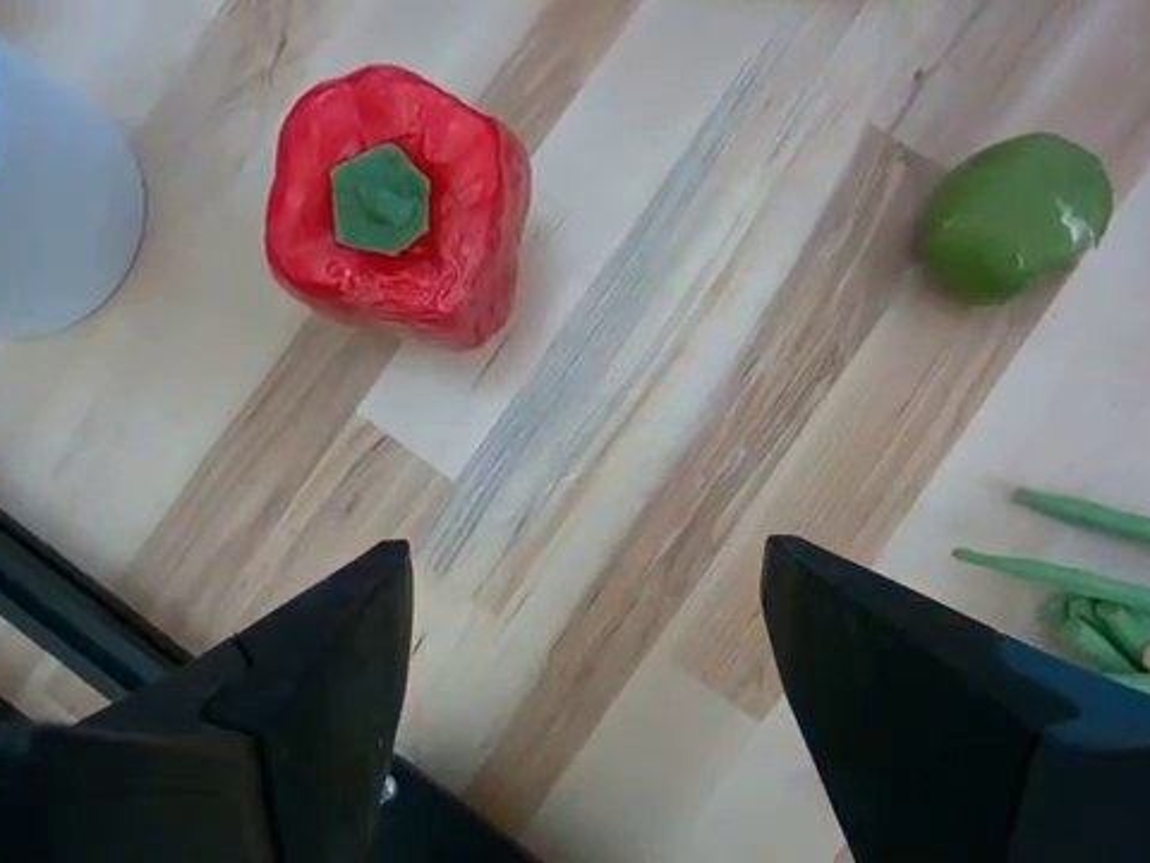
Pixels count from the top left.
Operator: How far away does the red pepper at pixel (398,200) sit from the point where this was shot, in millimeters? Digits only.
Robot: 198
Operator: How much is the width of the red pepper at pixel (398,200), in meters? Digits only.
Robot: 0.067
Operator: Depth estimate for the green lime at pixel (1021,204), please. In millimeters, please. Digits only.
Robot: 224
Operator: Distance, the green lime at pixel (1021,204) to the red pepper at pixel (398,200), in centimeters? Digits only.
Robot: 17.9
